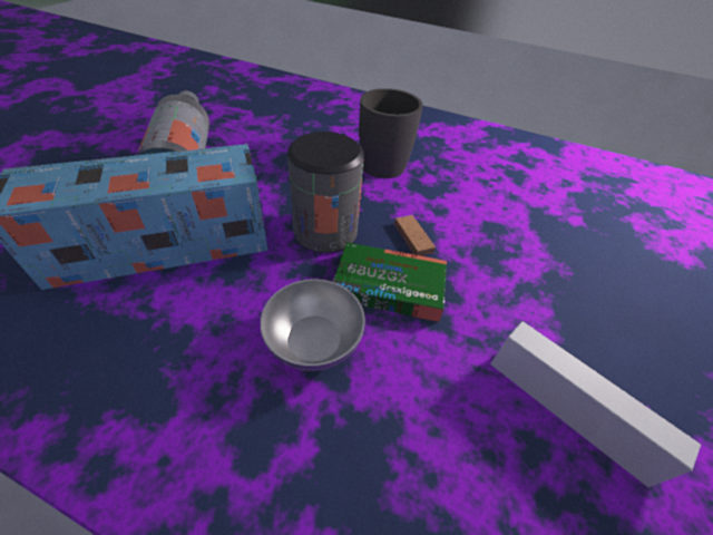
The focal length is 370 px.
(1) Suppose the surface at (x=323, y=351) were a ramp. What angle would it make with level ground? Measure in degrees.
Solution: 1°
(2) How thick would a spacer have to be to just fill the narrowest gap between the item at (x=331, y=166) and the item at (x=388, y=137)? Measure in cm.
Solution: 9.1 centimetres
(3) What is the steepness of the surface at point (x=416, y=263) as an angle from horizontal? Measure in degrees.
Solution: 0°
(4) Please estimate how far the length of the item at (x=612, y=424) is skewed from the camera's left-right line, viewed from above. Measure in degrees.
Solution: 46°
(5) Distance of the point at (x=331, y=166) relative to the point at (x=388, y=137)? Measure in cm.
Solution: 16.3 centimetres
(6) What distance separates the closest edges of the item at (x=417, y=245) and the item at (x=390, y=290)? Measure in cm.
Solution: 1.7 centimetres
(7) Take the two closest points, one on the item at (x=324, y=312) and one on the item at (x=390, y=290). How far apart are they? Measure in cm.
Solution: 0.8 centimetres
